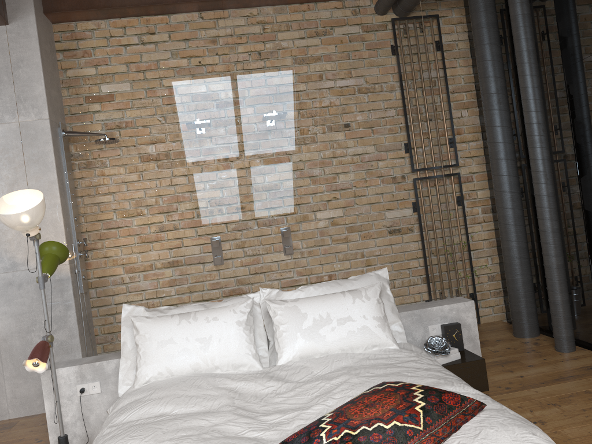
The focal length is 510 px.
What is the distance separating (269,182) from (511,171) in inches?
79.8

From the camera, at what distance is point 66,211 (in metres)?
3.36

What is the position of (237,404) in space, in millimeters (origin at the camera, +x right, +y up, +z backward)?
(-275, -856, -2399)

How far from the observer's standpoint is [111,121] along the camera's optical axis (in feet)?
11.2

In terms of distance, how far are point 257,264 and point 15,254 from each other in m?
1.92

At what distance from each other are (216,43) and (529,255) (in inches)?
116

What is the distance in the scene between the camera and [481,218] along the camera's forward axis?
15.9 ft

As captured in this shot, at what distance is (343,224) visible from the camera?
141 inches

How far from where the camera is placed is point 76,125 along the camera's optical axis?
337cm

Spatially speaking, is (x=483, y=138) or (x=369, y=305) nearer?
(x=369, y=305)

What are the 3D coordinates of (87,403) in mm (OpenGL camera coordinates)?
(-1288, -1120, -3158)

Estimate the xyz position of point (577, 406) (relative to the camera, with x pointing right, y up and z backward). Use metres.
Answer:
(1.52, -0.99, -2.76)

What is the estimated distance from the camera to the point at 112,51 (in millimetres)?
3410

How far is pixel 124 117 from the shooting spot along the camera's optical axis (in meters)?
3.41

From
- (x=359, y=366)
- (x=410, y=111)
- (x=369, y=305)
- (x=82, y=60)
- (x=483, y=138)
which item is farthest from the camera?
(x=483, y=138)

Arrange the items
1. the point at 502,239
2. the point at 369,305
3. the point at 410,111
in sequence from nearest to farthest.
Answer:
the point at 369,305 → the point at 410,111 → the point at 502,239

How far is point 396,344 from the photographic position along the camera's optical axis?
2.96m

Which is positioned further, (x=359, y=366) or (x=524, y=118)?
(x=524, y=118)

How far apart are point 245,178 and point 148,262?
0.86 metres

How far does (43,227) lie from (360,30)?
2.54 m

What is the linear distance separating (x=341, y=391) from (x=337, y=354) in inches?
23.5

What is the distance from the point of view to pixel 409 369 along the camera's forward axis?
8.17 feet
